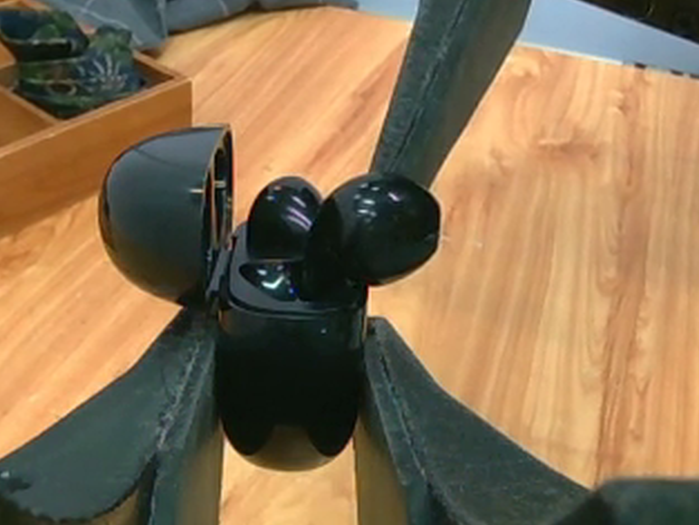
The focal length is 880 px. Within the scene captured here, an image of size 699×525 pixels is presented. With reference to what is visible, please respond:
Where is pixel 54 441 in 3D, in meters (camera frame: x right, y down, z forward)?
(-0.030, 0.018, 0.087)

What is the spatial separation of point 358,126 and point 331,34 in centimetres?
15.2

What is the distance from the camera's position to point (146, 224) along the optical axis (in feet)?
0.362

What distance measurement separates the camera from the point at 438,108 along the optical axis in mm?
126

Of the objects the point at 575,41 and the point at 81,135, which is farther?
the point at 575,41

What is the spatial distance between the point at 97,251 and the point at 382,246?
36.1cm

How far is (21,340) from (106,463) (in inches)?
13.37

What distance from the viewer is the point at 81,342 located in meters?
0.396

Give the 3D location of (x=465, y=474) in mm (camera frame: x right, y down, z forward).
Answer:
(10, 19, 81)

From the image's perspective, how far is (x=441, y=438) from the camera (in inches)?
3.57

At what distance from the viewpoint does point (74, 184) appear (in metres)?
0.475

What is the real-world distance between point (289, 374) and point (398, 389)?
0.015 meters

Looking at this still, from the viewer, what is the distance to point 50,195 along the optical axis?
46.3cm

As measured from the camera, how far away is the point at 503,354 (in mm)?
418

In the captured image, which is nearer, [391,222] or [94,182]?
[391,222]

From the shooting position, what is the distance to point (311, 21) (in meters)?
0.716

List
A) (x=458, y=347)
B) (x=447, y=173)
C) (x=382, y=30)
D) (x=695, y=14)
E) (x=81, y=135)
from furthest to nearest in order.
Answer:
(x=382, y=30) > (x=447, y=173) > (x=81, y=135) > (x=458, y=347) > (x=695, y=14)

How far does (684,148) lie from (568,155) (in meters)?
0.086

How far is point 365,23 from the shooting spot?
28.39 inches

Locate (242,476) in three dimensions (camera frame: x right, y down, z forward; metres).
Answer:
(-0.043, 0.084, 0.347)

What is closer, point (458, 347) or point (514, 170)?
point (458, 347)

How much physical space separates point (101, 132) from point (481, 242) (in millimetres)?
218

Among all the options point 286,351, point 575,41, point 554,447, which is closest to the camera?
point 286,351
